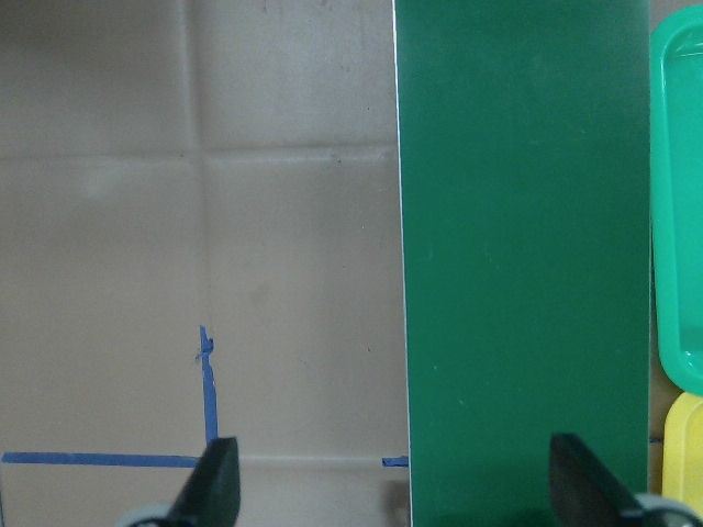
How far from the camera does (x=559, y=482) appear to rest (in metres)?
0.14

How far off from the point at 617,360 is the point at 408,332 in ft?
0.42

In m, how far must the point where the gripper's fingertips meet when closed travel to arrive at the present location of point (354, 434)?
0.26

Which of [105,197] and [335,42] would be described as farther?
[105,197]

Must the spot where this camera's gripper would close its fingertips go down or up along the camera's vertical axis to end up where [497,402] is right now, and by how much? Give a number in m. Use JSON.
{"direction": "down", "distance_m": 0.029}

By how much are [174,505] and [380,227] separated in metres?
0.29

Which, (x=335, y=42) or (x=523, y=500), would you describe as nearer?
(x=523, y=500)

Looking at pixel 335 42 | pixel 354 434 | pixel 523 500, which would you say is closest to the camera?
pixel 523 500

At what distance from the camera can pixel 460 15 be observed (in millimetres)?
300

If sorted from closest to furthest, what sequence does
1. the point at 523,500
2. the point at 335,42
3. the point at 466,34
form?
the point at 466,34
the point at 523,500
the point at 335,42

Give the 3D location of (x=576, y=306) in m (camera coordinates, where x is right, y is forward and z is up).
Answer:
(0.133, 0.310, -0.029)

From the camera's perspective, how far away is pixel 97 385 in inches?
16.42

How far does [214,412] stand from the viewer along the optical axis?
1.347ft

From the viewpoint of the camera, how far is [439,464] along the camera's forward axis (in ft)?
1.07

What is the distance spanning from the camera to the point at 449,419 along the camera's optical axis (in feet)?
1.06

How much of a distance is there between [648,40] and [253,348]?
1.113ft

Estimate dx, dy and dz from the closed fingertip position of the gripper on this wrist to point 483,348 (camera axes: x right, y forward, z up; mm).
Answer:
(68, 157, 5)

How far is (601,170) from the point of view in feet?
0.99

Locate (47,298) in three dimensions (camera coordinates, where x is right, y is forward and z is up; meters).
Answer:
(-0.254, 0.414, -0.031)

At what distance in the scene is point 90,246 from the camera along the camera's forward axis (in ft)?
1.34

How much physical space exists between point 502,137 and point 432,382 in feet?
0.52

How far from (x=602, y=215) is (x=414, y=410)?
0.544 ft

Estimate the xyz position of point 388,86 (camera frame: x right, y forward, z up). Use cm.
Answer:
(2.2, 37.6, 12.9)

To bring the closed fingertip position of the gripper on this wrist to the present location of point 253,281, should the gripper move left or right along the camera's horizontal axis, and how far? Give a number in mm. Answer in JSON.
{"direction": "left", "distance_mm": 93}

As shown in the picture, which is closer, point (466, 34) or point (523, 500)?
point (466, 34)

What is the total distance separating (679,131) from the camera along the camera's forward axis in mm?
361

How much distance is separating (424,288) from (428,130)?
0.10 metres
